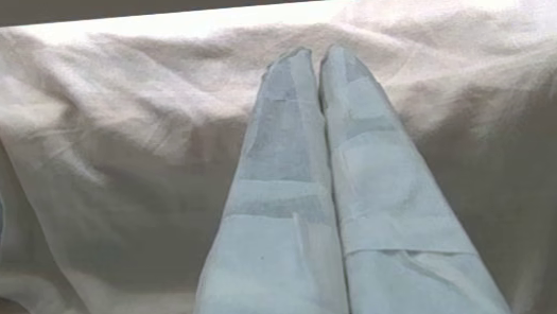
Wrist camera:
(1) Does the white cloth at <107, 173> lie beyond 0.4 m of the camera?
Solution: Yes.
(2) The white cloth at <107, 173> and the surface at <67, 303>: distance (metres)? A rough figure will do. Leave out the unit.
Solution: 0.15
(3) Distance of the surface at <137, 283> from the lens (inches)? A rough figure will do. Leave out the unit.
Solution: 29
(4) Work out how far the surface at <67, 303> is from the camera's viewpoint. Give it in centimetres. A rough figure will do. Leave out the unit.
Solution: 74
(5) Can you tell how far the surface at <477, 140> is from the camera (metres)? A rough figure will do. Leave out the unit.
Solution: 0.65
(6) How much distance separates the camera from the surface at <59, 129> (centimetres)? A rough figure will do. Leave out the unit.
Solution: 69
